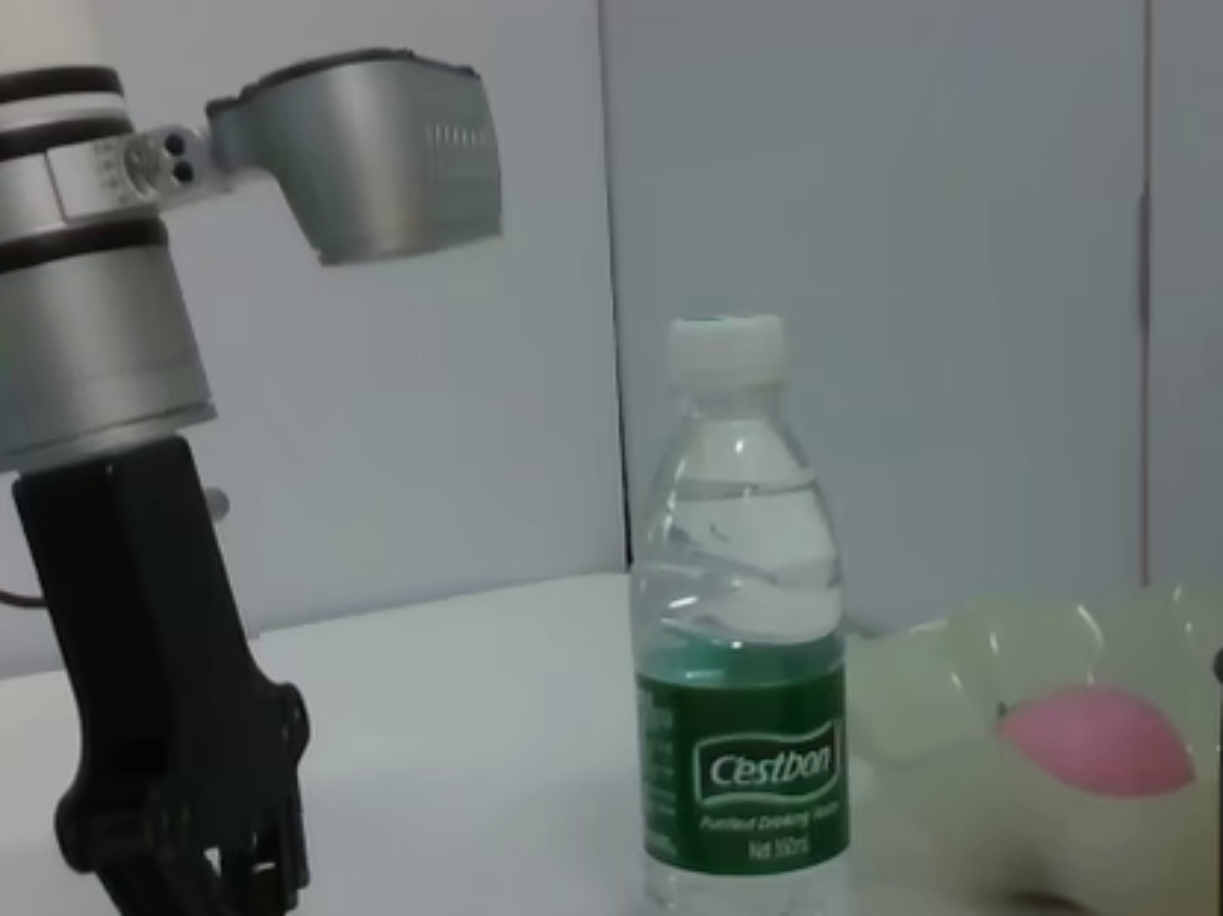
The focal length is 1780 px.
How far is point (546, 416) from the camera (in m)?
1.002
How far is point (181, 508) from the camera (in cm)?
40.5
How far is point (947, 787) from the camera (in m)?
0.506
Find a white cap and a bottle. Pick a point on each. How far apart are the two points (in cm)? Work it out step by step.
White cap: pixel (726, 351), depth ≈ 47.2 cm
Bottle: pixel (738, 640), depth ≈ 47.2 cm
Gap in the image plane ≈ 7.7 cm
Depth gap = 47.2 - 47.2 = 0.0 cm
Straight-line distance = sqrt(gap in the image plane^2 + depth gap^2) = sqrt(7.7^2 + 0.0^2) = 7.7 cm
